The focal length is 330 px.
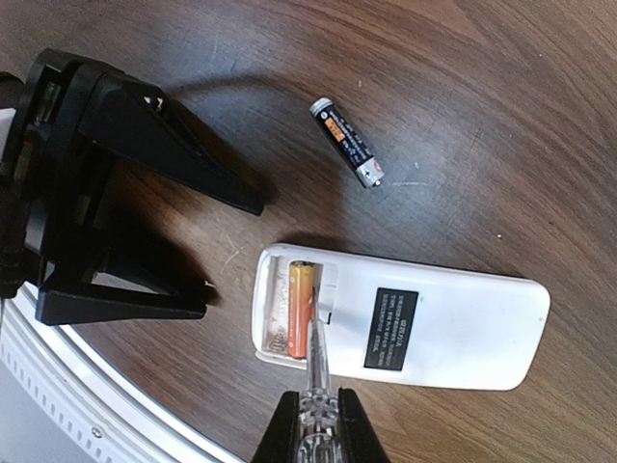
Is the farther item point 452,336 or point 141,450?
point 141,450

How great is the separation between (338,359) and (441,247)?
66 mm

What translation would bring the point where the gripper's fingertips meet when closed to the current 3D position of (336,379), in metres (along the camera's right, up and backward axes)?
(0.010, -0.021, -0.060)

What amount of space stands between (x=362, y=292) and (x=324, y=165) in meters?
0.06

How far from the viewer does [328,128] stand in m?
0.13

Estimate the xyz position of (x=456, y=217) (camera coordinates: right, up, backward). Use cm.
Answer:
(6.3, 0.5, -13.6)

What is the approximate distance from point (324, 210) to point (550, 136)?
117 millimetres

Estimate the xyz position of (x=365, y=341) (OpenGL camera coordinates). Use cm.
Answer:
(2.2, -4.7, -13.0)

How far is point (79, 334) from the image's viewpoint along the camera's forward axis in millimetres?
175

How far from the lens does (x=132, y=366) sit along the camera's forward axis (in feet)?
0.56

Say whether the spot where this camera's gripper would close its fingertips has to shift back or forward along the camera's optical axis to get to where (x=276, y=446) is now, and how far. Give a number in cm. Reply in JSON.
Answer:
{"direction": "back", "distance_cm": 3.0}

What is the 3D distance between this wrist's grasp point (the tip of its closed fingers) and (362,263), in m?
0.06

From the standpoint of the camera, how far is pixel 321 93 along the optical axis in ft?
0.45

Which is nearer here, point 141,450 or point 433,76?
point 433,76

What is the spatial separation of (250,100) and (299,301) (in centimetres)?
9.2

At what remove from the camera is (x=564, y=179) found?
12.5 cm

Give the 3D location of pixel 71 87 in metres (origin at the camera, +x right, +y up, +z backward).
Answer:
(-0.075, 0.044, -0.076)

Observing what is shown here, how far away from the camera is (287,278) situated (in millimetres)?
139

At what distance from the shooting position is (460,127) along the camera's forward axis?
130 millimetres

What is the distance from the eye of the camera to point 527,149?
0.13 m

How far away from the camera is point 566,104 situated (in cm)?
12.0

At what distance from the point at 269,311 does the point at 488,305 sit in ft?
0.31

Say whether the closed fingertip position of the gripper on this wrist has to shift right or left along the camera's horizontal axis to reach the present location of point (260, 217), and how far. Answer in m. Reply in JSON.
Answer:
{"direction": "left", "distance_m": 0.025}

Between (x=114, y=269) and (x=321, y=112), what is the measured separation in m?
0.13

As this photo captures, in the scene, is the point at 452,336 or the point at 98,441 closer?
the point at 452,336
